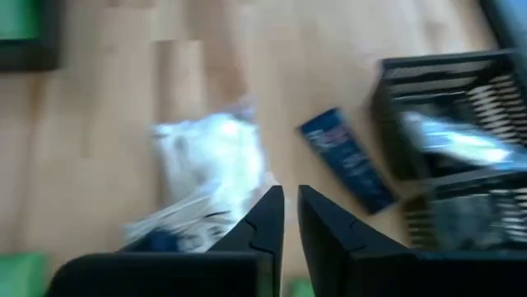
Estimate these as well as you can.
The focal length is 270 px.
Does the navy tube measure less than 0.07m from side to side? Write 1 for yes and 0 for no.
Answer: 1
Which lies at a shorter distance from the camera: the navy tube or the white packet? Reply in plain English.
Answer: It looks like the white packet is nearer.
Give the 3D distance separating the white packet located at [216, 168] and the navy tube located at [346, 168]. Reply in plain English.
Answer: 0.113m
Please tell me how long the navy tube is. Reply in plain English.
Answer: Approximately 0.101m.
